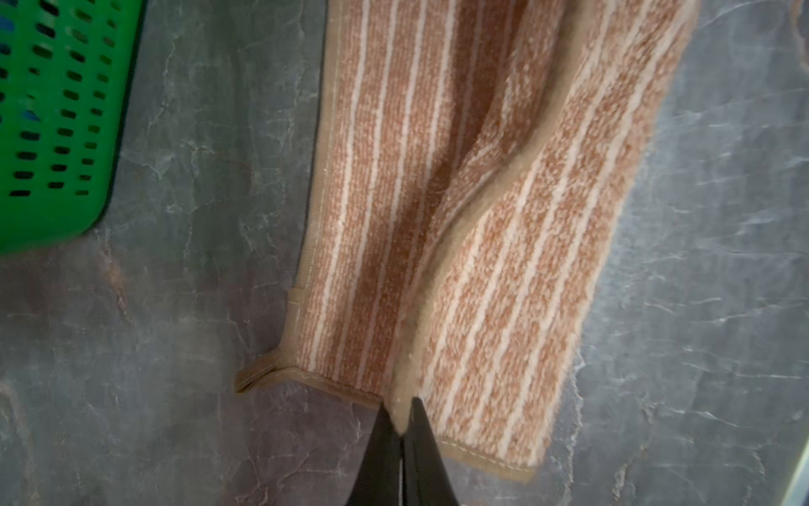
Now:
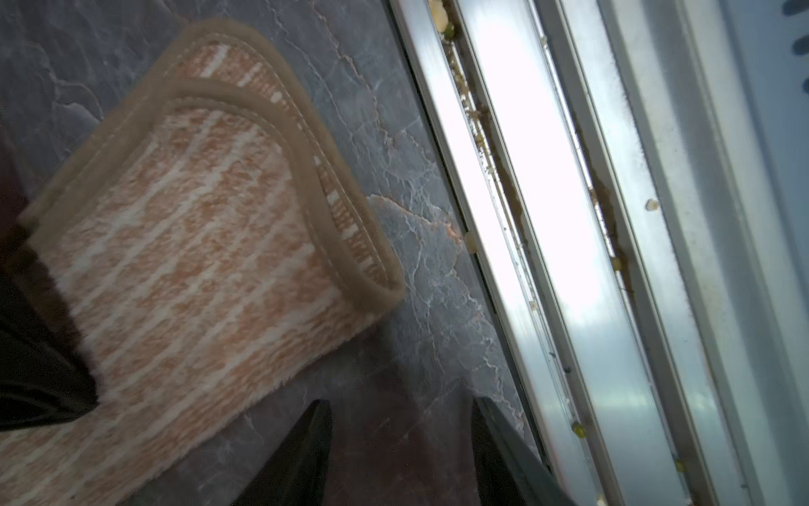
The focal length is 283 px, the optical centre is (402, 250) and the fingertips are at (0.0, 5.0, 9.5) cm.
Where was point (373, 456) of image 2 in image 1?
[686, 317]
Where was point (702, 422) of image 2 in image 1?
out of view
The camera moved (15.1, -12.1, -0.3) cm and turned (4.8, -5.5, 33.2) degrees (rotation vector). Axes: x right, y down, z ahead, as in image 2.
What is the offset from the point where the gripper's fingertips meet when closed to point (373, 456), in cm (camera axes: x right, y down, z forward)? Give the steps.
Same point in image 1: (686, 317)
Lens distortion: small
Corrected for the turn = (686, 317) rotated by (-4.8, 5.5, -33.2) degrees = (741, 155)
Disparity in x = 741 - 373 = 368 px
Pixels from centre = 741 - 402 = 339 px
Depth = (focal length · move right - pixels from centre · move ahead) / disparity = (283 · 15.1 - 339 · (-0.3)) / 368 = (4273.3 - (-101.7)) / 368 = 4375 / 368 = 11.9 cm
Right of the camera ≈ -1.2 cm
Down from the camera ≈ 8.1 cm
Offset = (right, down, depth) - fingertips = (-1.2, 8.1, 11.9) - (0.0, 5.0, 9.5) = (-1.2, 3.1, 2.4) cm
Between the fingers? no
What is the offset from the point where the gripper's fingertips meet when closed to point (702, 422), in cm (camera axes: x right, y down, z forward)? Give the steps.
Same point in image 1: out of view, so can't triangulate
Estimated depth ≈ 9.8 cm
Right of the camera ≈ 10.4 cm
Down from the camera ≈ 5.6 cm
Offset = (right, down, depth) - fingertips = (10.4, 5.6, 9.8) - (0.0, 5.0, 9.5) = (10.4, 0.6, 0.3) cm
Between the fingers? no
